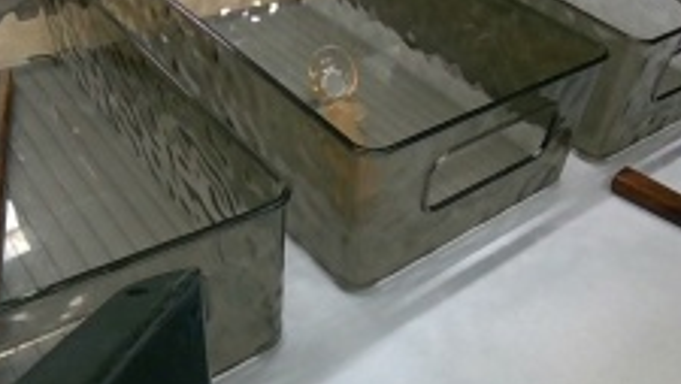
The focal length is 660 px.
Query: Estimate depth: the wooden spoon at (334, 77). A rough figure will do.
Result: Around 0.42 m
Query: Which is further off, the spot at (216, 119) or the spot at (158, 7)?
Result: The spot at (158, 7)
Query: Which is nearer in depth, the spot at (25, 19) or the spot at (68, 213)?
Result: The spot at (68, 213)
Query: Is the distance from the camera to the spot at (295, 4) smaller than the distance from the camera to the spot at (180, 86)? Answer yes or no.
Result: No
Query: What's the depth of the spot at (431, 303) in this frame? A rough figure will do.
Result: Around 0.28 m
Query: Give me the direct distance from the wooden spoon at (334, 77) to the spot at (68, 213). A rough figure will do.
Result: Around 0.18 m
